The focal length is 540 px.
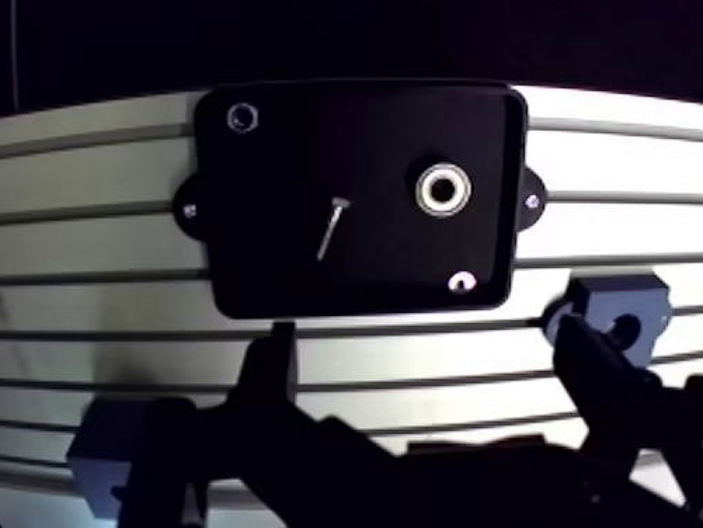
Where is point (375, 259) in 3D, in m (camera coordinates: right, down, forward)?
(0.016, -0.003, 0.353)

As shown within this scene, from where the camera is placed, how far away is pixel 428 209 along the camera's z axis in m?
0.33

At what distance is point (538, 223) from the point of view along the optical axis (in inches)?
14.07

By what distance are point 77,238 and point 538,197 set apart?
0.32 metres

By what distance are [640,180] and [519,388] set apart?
0.627 feet

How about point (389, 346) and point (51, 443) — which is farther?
point (51, 443)

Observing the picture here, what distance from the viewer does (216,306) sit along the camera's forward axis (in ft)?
1.15

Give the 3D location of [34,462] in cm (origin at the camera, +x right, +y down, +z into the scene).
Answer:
(-31.3, 19.7, 44.0)

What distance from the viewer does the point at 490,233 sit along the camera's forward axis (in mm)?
351

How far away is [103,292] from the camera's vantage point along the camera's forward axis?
36.3 cm

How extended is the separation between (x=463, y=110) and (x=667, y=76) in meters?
1.16

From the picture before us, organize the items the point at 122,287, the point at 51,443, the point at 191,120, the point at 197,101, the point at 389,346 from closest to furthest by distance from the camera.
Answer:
the point at 197,101, the point at 191,120, the point at 122,287, the point at 389,346, the point at 51,443

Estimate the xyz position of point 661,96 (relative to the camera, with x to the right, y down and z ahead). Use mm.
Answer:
(221, -119, 324)

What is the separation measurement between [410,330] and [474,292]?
5.7 cm

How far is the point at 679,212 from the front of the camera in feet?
1.18

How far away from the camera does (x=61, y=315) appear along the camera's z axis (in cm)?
36.9

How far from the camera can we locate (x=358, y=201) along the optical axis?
0.34 m

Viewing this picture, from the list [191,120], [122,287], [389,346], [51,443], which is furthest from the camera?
[51,443]

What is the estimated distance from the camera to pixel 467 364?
0.40 metres

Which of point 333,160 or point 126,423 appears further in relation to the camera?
point 126,423

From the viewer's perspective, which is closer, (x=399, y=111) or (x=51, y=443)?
(x=399, y=111)

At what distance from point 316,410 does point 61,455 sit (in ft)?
0.84

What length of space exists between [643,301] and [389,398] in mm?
211
